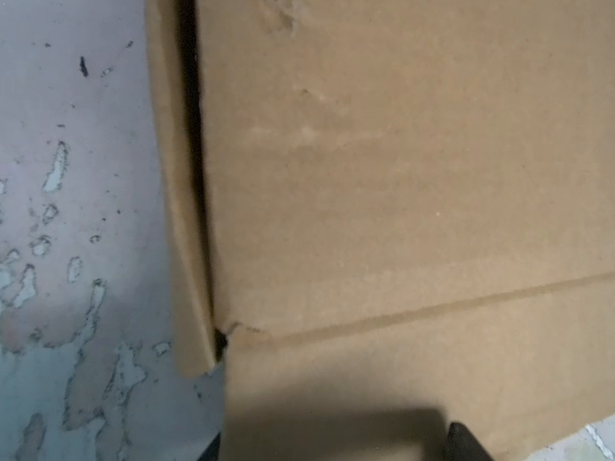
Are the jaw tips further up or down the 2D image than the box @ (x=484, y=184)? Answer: The jaw tips are further down in the 2D image.
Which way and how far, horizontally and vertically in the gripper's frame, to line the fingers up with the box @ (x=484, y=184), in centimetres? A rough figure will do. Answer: Shift 4cm to the right and 5cm up.
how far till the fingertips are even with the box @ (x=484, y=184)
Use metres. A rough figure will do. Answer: About 0.03m along the axis.
